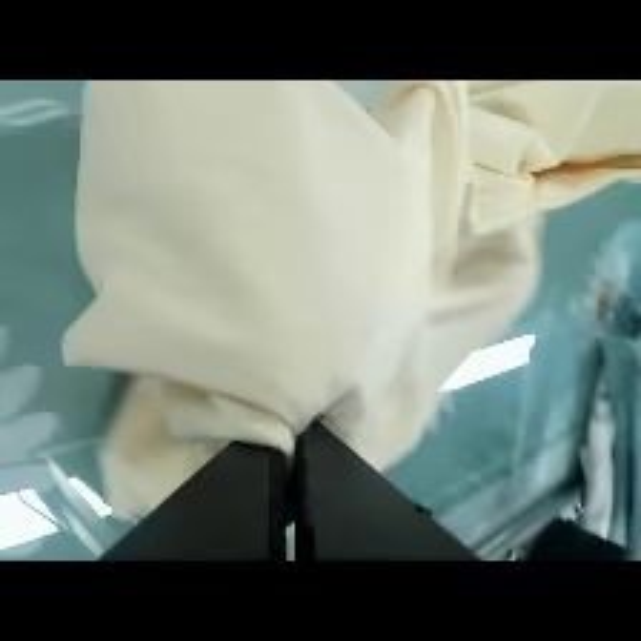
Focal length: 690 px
Prompt: camera to the spot at (628,456) longer than camera to the spot at (93,542)? Write 1 for yes and 0 for no.
Response: 1

Prompt: camera to the spot at (98,390) longer than camera to the spot at (519,465)? Write 1 for yes and 0 for no.
Response: 0

Prompt: camera to the spot at (78,379) longer than camera to the spot at (613,462)? Write 1 for yes and 0 for no.
Response: 0

Prompt: What is the depth value of the spot at (90,496)? Answer in millimeters.
Response: 262mm

